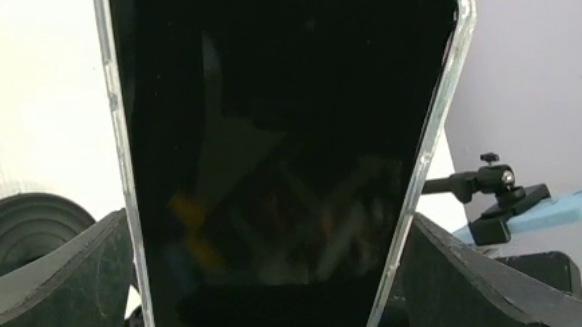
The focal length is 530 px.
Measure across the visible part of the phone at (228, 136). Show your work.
Actual size ≈ 7.2 cm
Edges: (115, 131), (434, 147)
Apparent size = √((434 − 115)² + (147 − 131)²) = 319 px
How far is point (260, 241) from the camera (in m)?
0.141
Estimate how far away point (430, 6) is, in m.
0.096
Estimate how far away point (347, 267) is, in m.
0.145
